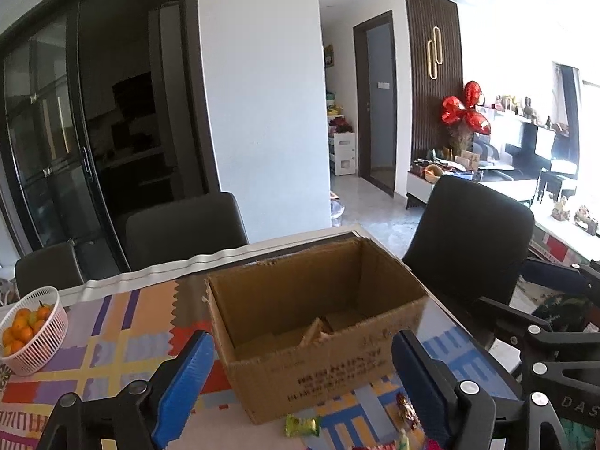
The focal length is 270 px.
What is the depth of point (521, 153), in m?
2.526
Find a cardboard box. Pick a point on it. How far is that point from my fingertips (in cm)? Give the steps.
Where the fingertips would meet: at (302, 331), depth ≈ 13.1 cm
Cardboard box: at (289, 330), depth ≈ 43.2 cm
Ahead = object depth - fingertip depth = 43.2 - 13.1 = 30.1 cm
Right of the fingertips ≈ -2.1 cm
Down from the fingertips ≈ 7.8 cm
Total distance = √(ahead² + right² + down²) = √(30.1² + (-2.1)² + 7.8²) = 31.2 cm
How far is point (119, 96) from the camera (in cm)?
231.2
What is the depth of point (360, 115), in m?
3.122
